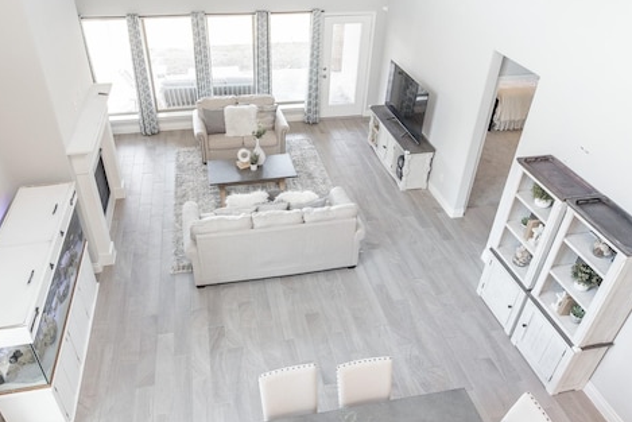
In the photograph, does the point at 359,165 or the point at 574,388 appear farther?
the point at 359,165

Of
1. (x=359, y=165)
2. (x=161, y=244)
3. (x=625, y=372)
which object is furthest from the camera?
(x=359, y=165)

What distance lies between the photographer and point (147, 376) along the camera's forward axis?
4.77 metres

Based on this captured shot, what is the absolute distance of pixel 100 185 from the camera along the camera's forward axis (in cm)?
656

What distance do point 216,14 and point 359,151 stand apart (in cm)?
358

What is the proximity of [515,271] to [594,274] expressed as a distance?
32.6 inches

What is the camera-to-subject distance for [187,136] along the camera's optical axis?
9.03 metres

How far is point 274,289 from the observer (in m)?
5.81

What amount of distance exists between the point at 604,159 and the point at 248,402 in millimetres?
3979

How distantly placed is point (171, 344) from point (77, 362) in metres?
0.92

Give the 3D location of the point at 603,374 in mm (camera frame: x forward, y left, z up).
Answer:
(4690, -2678, -1516)

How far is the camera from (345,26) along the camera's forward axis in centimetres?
907

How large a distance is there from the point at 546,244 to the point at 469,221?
2.51 meters

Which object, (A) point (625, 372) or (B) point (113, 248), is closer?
(A) point (625, 372)

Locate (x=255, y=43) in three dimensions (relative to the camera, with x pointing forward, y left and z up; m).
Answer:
(8.61, 1.13, 3.10)

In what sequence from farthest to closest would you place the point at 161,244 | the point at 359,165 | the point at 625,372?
the point at 359,165
the point at 161,244
the point at 625,372

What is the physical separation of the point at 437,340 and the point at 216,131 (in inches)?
194

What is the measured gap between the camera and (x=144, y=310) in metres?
5.45

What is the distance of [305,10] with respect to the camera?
858 centimetres

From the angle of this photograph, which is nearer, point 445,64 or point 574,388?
point 574,388

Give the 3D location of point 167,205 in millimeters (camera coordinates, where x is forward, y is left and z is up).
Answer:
(7171, 2271, 88)

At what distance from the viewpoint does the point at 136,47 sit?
808cm

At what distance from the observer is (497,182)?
7983 mm
